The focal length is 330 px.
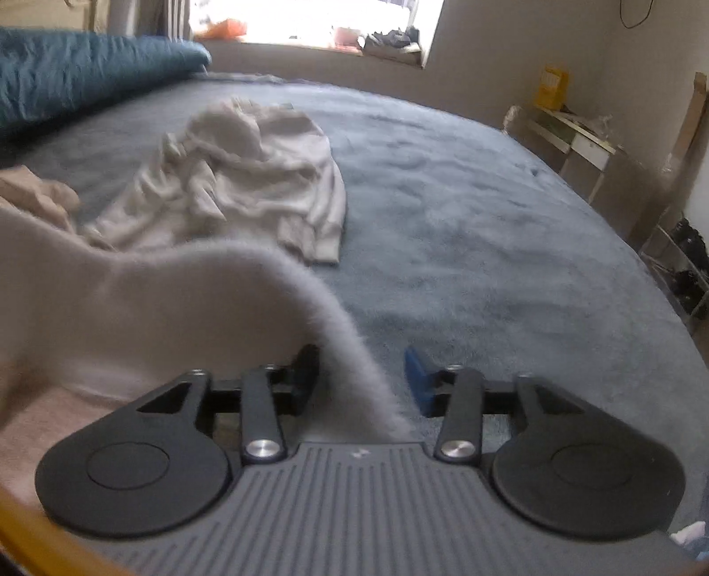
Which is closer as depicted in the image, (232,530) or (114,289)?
(232,530)

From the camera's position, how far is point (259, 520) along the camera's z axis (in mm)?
46

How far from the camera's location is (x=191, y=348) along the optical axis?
14.6 centimetres

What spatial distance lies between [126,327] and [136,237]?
187 mm

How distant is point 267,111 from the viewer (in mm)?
455

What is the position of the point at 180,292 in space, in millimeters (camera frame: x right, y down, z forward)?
(-89, -2, 143)

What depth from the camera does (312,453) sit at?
61 mm

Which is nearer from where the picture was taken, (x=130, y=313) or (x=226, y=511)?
(x=226, y=511)

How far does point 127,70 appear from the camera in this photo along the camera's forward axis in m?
0.540

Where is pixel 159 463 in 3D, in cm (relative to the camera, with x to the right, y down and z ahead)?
(-4.1, 3.4, 5.1)

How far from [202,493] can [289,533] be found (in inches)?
0.70

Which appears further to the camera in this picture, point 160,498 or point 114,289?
point 114,289

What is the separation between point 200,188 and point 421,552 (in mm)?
360

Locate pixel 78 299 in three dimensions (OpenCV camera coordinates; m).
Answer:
(-0.157, 0.001, 0.132)

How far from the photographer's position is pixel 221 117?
375mm

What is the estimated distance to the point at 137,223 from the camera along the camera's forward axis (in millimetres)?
282

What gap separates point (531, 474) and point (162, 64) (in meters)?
1.118

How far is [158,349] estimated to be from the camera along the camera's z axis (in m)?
0.144

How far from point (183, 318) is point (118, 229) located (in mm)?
221

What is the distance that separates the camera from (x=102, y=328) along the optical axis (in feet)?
0.451
